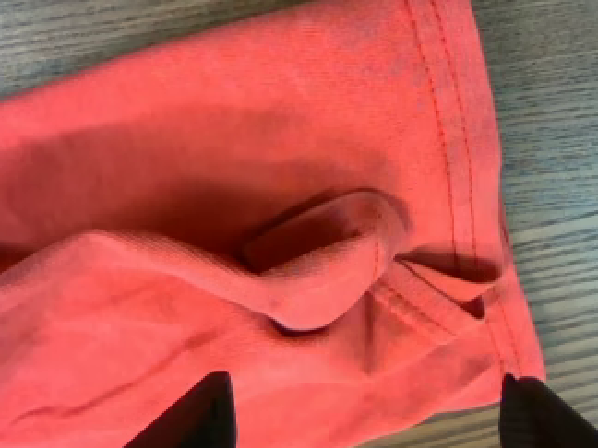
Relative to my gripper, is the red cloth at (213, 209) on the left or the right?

Left.

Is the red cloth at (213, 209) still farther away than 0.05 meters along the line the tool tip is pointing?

Yep.

